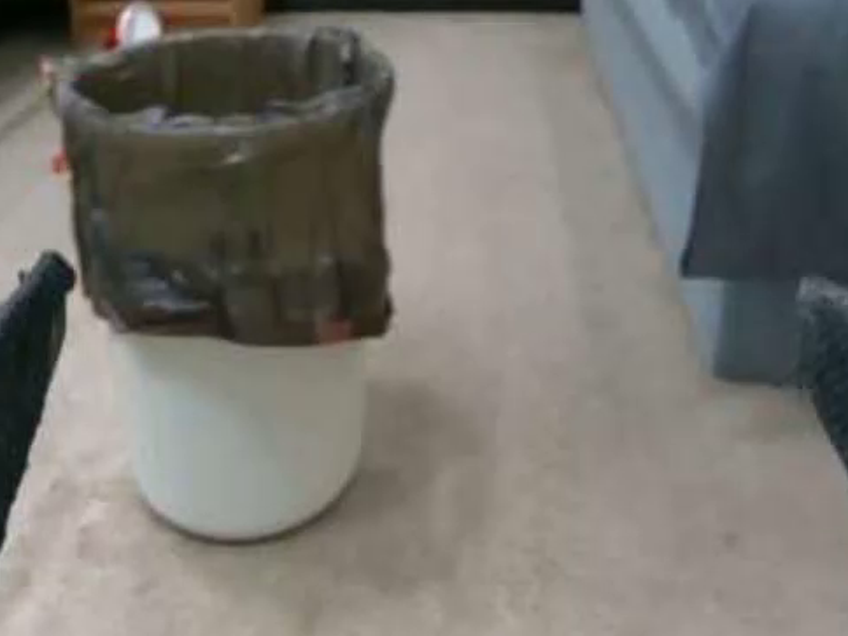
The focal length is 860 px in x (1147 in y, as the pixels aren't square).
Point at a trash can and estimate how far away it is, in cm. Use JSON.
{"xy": [219, 146], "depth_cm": 54.9}
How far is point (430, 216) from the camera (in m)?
1.153
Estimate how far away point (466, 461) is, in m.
0.740
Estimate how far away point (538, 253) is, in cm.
106.1
